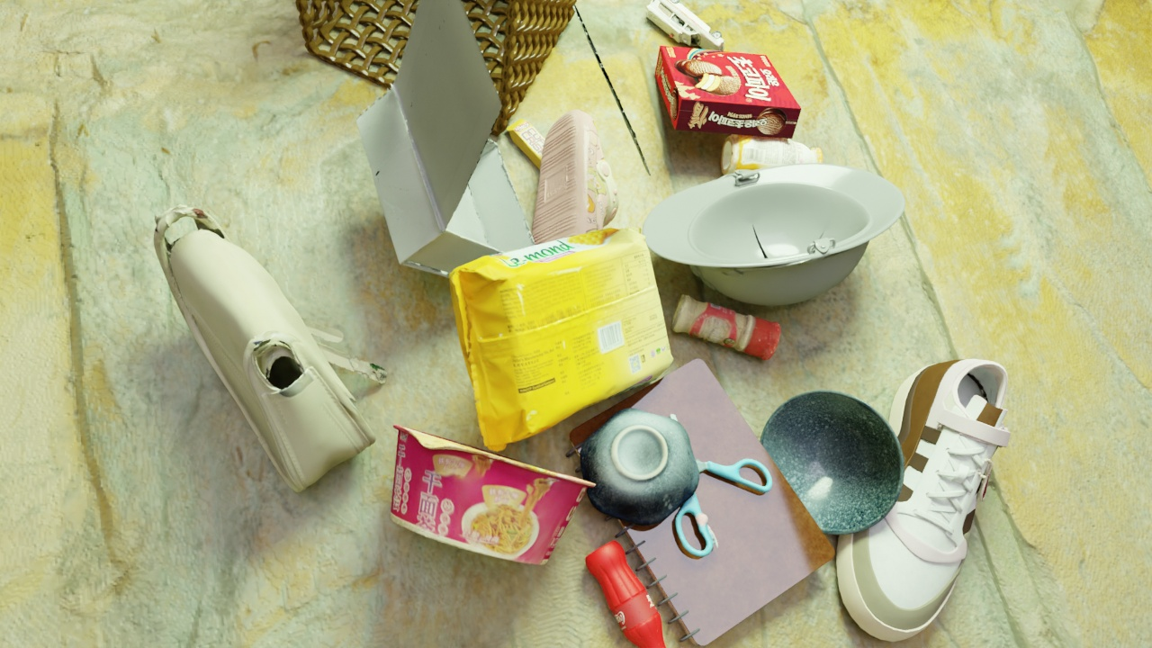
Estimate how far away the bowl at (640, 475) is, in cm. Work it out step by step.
Endpoints: (580, 469), (699, 469)
Physical size ≈ 10.7 cm
Size in pixels = 699 − 580 = 119 px
Focal length ≈ 830 px
Depth = focal length × physical size ÷ size in pixels = 830 × 10.7 ÷ 119 = 74.6 cm
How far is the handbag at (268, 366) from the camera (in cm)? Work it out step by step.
Endpoints: (181, 205), (342, 461)
Physical size ≈ 26.5 cm
Size in pixels = √((342 − 181)² + (461 − 205)²) = 302 px
Depth = focal length × physical size ÷ size in pixels = 830 × 26.5 ÷ 302 = 72.8 cm
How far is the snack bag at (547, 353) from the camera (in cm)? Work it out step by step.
Endpoints: (464, 360), (664, 315)
Physical size ≈ 18.2 cm
Size in pixels = √((664 − 464)² + (360 − 315)²) = 205 px
Depth = focal length × physical size ÷ size in pixels = 830 × 18.2 ÷ 205 = 73.7 cm
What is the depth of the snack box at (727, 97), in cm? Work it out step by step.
Endpoints: (657, 89), (796, 100)
Physical size ≈ 16.0 cm
Size in pixels = √((796 − 657)² + (100 − 89)²) = 139 px
Depth = focal length × physical size ÷ size in pixels = 830 × 16.0 ÷ 139 = 95.5 cm
